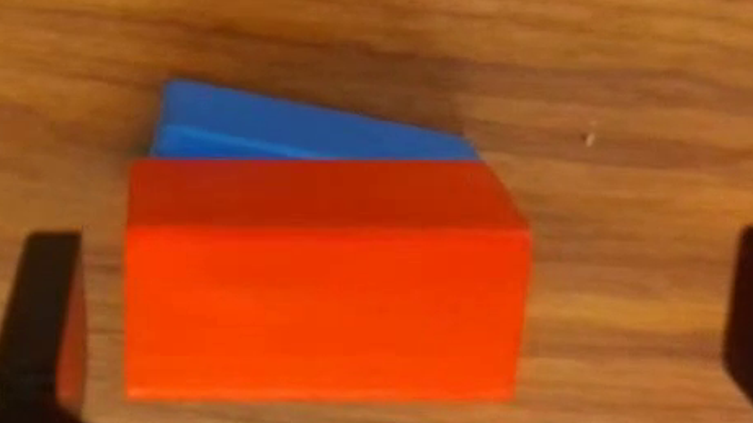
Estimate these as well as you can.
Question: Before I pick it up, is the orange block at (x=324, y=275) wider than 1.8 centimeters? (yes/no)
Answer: yes

